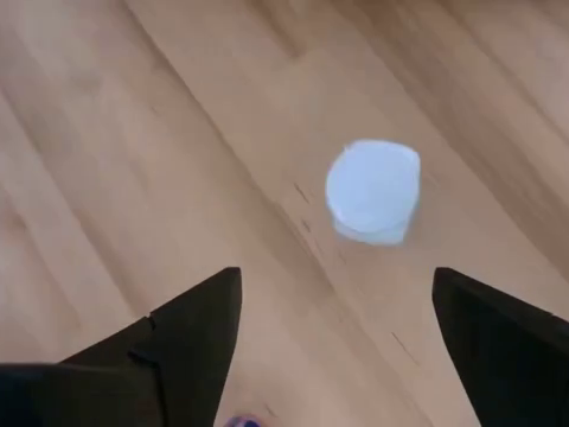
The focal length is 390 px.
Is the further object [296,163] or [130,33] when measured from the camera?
[130,33]

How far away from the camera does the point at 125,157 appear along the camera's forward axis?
305mm

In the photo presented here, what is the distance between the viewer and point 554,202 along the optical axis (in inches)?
8.30

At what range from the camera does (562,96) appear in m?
0.211

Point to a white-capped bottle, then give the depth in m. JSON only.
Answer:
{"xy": [371, 191], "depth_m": 0.161}

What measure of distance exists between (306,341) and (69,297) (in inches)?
7.84

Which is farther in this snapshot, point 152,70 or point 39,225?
point 39,225

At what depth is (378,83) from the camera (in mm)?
244

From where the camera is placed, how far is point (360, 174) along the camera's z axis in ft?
0.533

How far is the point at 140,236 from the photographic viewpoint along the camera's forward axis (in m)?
0.298

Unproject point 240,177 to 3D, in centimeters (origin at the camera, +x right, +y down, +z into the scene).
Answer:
(-3.1, -2.5, 27.3)

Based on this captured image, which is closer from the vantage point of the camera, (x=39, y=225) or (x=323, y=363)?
(x=323, y=363)

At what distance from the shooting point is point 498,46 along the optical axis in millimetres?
222

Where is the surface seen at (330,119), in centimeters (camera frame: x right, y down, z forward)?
(3.0, -6.2, 25.4)

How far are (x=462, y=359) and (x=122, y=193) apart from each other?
0.277 metres

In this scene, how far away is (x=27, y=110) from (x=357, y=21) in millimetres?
282

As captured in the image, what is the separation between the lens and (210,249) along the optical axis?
0.916ft

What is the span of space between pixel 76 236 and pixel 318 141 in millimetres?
210
